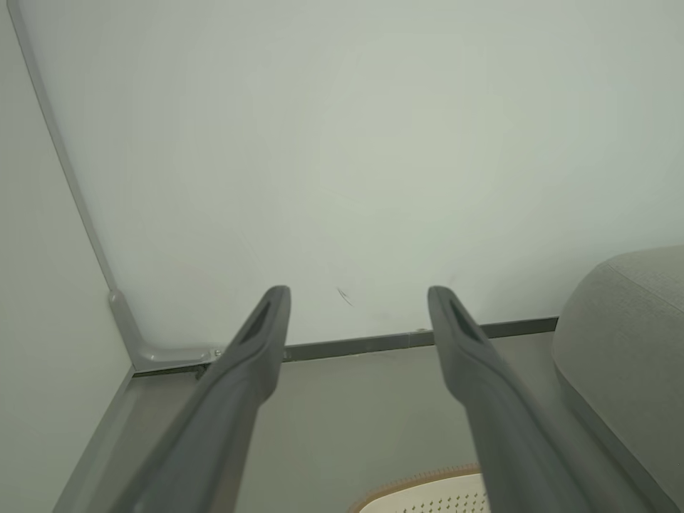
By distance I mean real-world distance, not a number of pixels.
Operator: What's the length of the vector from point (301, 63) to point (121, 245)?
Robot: Approximately 0.526 metres.
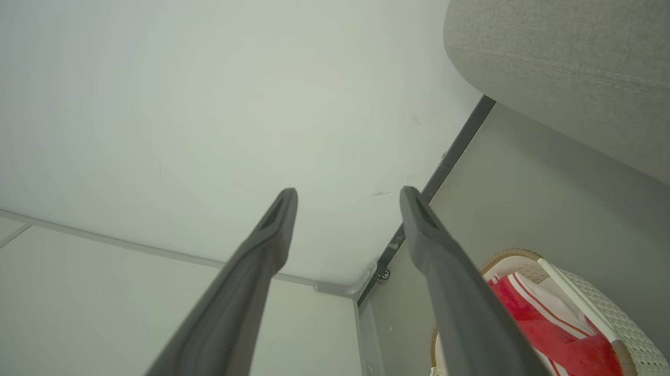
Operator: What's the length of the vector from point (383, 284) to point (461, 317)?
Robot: Approximately 1.097 metres.
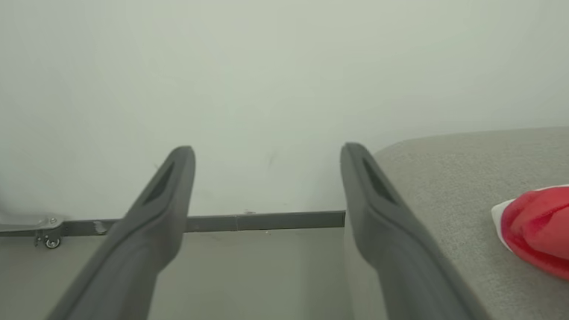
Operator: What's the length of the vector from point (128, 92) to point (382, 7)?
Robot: Approximately 0.545 metres.
